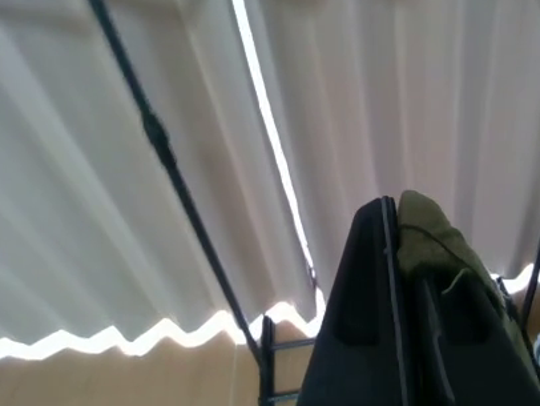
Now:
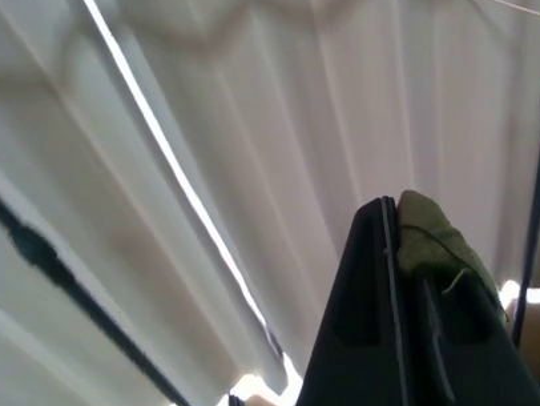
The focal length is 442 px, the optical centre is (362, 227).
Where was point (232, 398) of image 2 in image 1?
[266, 319]
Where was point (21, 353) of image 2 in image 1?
[110, 239]
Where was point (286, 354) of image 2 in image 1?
[319, 289]
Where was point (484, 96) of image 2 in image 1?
[532, 77]
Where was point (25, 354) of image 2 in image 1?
[113, 240]
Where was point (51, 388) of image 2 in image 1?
[125, 275]
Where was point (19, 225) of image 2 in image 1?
[149, 112]
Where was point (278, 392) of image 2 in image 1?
[307, 319]
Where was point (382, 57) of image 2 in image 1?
[445, 28]
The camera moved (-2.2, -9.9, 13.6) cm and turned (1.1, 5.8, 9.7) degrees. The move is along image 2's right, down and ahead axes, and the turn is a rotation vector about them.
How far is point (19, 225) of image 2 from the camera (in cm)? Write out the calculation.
In image 1: (149, 112)
Lens distortion: small
Without the rotation = (149, 112) rotated by (-1.1, -5.8, -9.7) degrees = (75, 158)
Disparity in y = 158 - 225 = -67 px
Pixels from centre = 158 - 227 = -69 px
Depth = (focal length × move down - pixels from centre × move ahead) / disparity = (442 × (-9.9) - (-69) × 13.6) / (-67) = (-4375.8 - (-938.4)) / (-67) = -3437.4 / (-67) = 51.3 cm
